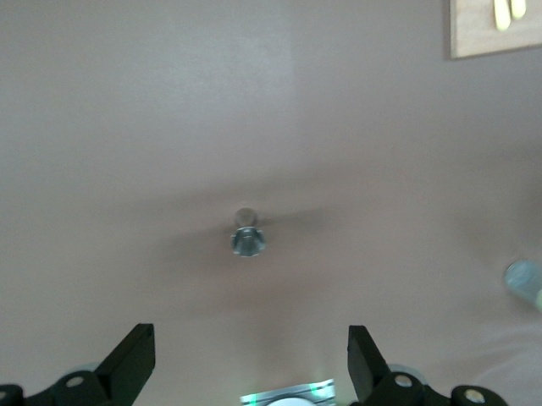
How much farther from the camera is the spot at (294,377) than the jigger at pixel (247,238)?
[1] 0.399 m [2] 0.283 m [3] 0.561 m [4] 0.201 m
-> 4
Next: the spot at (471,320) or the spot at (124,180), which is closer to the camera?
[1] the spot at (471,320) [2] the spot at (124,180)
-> 2
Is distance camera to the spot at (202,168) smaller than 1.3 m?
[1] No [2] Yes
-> 2
